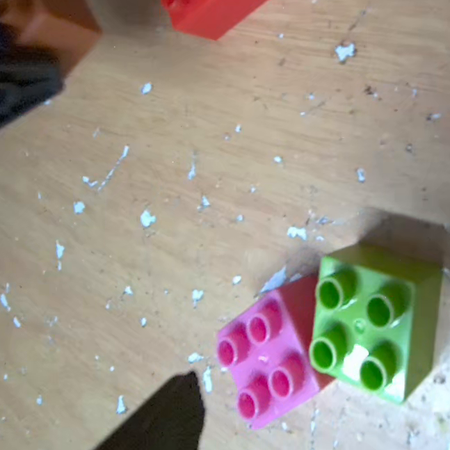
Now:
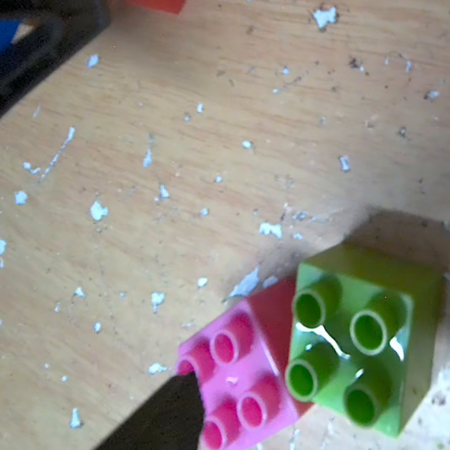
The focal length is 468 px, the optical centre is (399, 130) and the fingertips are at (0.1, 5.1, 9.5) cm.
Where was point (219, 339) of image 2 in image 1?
[254, 322]
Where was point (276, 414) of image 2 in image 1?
[301, 387]
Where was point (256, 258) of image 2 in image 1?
[283, 258]
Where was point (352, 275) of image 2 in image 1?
[367, 267]
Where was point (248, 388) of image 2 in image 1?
[277, 363]
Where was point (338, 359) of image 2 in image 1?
[353, 336]
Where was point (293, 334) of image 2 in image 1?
[316, 317]
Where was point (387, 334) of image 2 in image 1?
[394, 315]
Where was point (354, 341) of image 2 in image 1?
[367, 320]
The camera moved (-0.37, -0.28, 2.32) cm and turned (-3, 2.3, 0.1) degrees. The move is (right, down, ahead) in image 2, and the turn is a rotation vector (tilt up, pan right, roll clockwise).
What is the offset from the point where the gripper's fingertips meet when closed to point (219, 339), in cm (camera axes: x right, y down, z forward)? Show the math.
Same point in image 1: (254, 322)
Lens distortion: small
Without the rotation = (254, 322) rotated by (3, -2.3, -0.1) degrees = (237, 297)
Shift in y = 297 − 339 = -42 px
Pixels from centre = 297 − 130 = 167 px
Depth = (focal length × move down − pixels from centre × move ahead) / shift = (468 × (-0.28) − 167 × 2.32) / (-42) = (-131.04 − 387.44) / (-42) = -518.48 / (-42) = 12.3 cm
Right of the camera ≈ -4.7 cm
Down from the camera ≈ 5.1 cm
From the fingertips = (right, down, depth) − fingertips = (-4.7, 5.1, 12.3) − (0.1, 5.1, 9.5) = (-4.8, 0.0, 2.8) cm
Between the fingers? no
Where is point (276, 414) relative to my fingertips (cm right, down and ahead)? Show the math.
Same point in image 1: (301, 387)
Lens distortion: small
Without the rotation = (301, 387) rotated by (3, -2.3, -0.1) degrees = (285, 358)
Shift in y = 358 − 414 = -56 px
Pixels from centre = 358 − 130 = 228 px
Depth = (focal length × move down − pixels from centre × move ahead) / shift = (468 × (-0.28) − 228 × 2.32) / (-56) = (-131.04 − 528.96) / (-56) = -660 / (-56) = 11.8 cm
Right of the camera ≈ -3.1 cm
Down from the camera ≈ 6.7 cm
From the fingertips = (right, down, depth) − fingertips = (-3.1, 6.7, 11.8) − (0.1, 5.1, 9.5) = (-3.2, 1.6, 2.3) cm
Between the fingers? no
